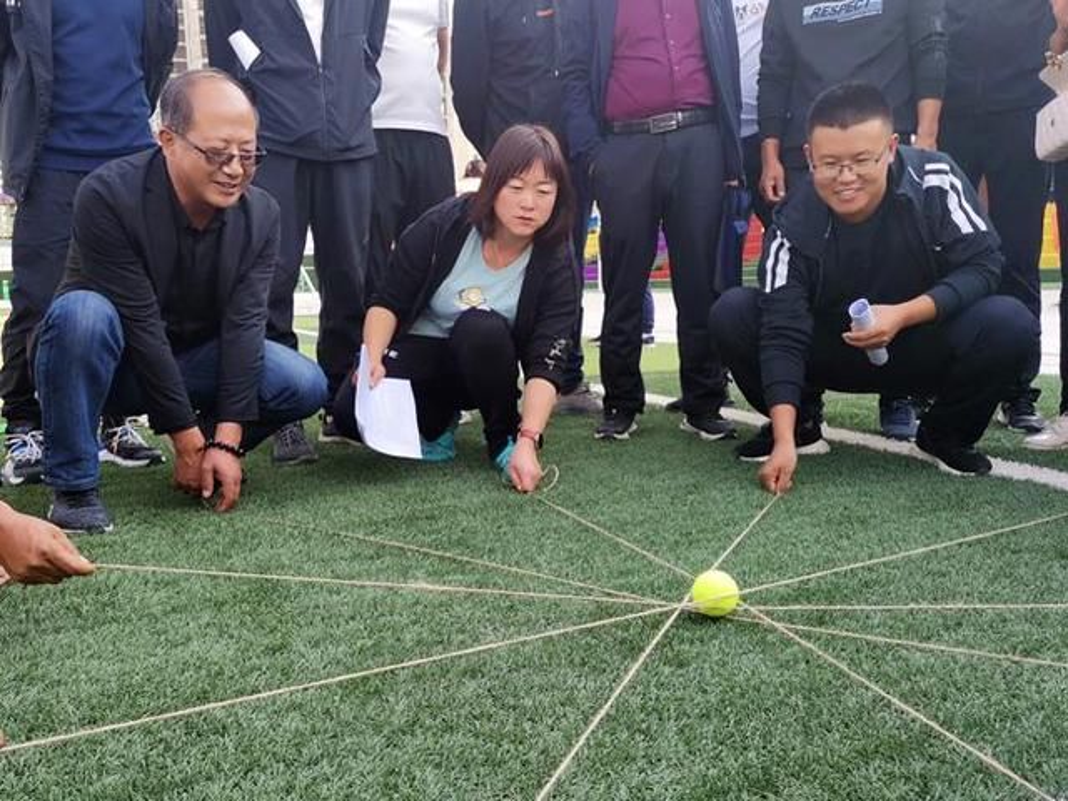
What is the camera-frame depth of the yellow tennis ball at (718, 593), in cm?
169.9
